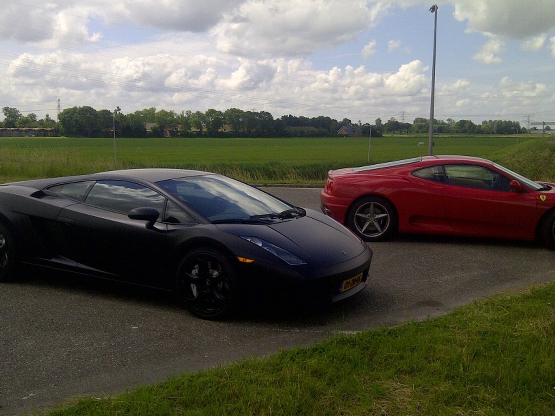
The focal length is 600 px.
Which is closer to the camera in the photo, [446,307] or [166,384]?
[166,384]

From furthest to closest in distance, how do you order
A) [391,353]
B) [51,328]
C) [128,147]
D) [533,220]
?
[128,147]
[533,220]
[51,328]
[391,353]

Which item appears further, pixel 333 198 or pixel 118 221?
pixel 333 198

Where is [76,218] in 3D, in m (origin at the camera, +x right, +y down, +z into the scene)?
(-1.99, 0.11, 6.00)

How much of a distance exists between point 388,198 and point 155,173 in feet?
12.6

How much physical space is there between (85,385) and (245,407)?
48.1 inches

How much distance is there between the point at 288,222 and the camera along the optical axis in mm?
5848

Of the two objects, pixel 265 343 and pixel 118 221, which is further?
pixel 118 221

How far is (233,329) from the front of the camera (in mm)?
5045

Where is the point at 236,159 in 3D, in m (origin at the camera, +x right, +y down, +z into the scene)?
(-3.47, -4.14, 51.02)

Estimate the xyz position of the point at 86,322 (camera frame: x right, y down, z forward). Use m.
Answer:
(-1.65, 0.99, 5.24)

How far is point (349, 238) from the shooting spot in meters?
5.96

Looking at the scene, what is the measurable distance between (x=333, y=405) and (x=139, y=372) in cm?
145

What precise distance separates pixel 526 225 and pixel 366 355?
519 centimetres

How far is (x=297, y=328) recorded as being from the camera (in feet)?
16.6

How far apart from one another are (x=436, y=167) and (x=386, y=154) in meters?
48.1

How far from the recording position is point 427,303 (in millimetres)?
5806

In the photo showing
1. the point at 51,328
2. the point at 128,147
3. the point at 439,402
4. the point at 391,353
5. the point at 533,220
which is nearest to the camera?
the point at 439,402

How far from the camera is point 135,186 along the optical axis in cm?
601

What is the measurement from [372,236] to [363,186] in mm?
750

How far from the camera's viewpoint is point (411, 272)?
279 inches

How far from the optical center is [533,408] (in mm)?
3351

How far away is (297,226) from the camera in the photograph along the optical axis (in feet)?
18.9
